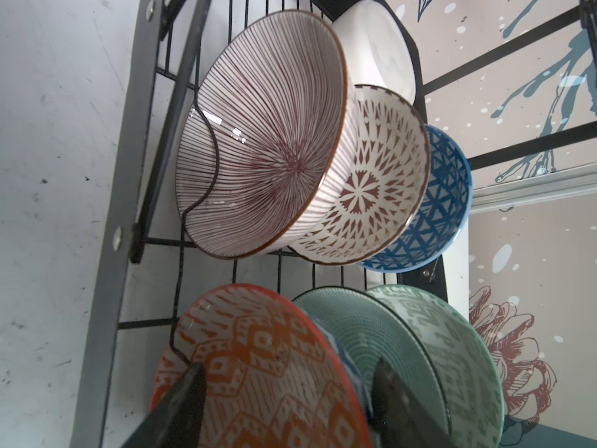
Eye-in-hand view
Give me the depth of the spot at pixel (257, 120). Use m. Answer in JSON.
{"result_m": 0.175}
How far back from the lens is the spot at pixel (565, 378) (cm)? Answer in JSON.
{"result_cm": 45.6}
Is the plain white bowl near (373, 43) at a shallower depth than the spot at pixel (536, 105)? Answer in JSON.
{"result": true}
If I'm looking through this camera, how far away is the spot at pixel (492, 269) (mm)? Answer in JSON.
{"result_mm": 607}
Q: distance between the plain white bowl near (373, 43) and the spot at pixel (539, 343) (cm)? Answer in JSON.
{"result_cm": 56.5}
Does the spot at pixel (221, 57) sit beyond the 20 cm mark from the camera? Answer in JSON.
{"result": false}
